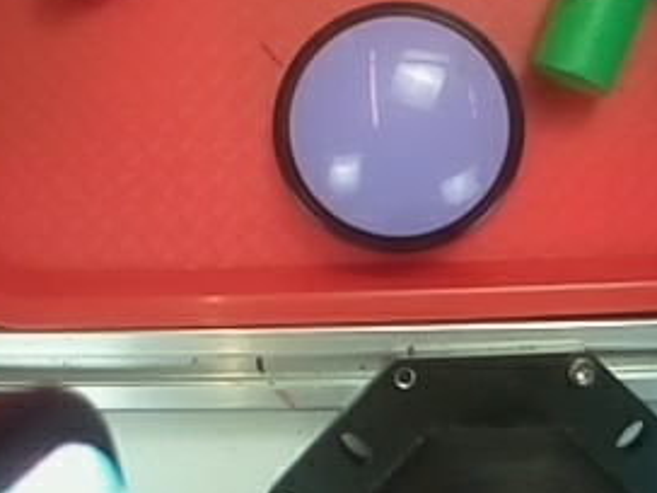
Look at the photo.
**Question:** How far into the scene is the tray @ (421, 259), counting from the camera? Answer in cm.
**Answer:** 28.1 cm

